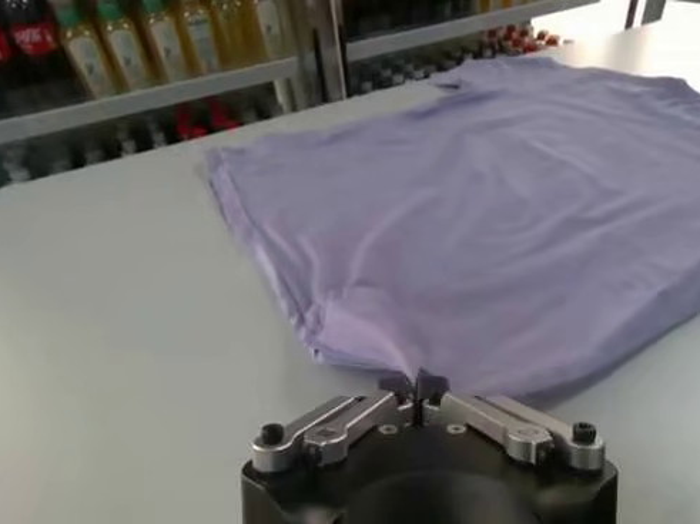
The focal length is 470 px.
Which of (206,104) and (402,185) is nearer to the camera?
(402,185)

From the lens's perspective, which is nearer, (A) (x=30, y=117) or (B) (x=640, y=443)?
(B) (x=640, y=443)

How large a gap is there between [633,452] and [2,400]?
0.351 meters

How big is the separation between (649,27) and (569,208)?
0.623m

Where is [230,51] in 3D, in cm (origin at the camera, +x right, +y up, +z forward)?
(-25.5, 45.1, 103.5)

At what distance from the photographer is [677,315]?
27.8 cm

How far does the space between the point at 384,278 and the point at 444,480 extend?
0.199m

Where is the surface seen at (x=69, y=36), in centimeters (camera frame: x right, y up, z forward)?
(-51.4, 41.5, 90.4)

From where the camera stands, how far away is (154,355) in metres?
0.304

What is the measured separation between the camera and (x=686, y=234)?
1.084 feet

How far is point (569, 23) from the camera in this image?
163.2 centimetres

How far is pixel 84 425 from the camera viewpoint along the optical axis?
26.8 cm

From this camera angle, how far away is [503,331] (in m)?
0.277

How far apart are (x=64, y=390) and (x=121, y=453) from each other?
2.68 inches

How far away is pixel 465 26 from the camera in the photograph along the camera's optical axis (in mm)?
1214

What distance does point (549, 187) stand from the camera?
15.74 inches

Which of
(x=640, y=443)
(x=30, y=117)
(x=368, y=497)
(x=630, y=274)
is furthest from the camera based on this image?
(x=30, y=117)
